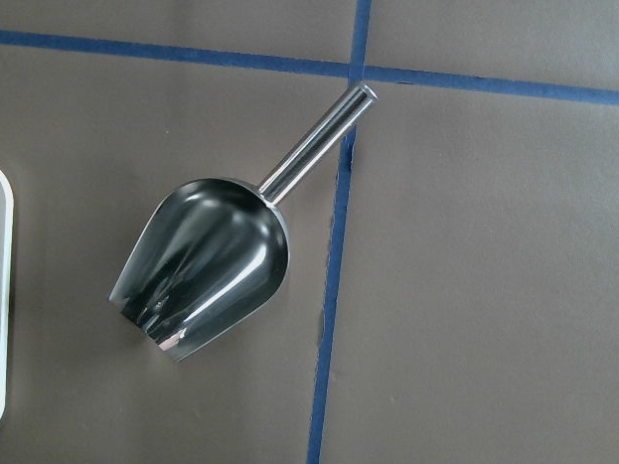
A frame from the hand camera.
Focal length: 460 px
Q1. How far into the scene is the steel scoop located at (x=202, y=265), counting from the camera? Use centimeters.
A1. 31.5 cm

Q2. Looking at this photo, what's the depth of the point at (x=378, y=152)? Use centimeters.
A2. 33.5 cm

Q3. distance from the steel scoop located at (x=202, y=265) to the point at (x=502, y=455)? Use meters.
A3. 0.274 m

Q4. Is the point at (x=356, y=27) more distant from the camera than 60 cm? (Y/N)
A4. N

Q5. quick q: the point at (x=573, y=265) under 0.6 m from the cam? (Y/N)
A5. Y

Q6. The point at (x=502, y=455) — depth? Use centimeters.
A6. 36.0 cm

